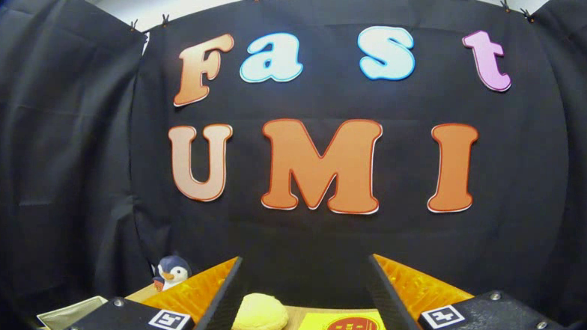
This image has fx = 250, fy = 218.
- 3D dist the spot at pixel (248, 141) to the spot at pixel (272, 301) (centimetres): 56
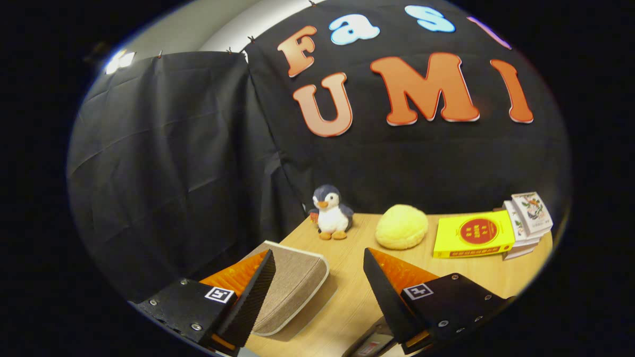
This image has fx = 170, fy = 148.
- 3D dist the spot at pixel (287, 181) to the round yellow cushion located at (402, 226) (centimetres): 75
